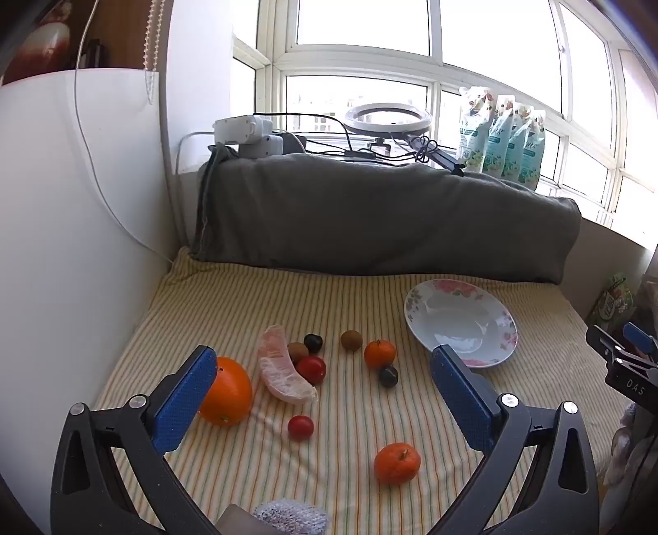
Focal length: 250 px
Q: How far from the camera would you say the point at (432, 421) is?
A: 0.215 m.
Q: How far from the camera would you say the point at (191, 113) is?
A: 0.373 m.
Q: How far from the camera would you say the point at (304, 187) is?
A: 0.353 m.
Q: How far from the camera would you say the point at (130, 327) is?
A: 0.296 m.
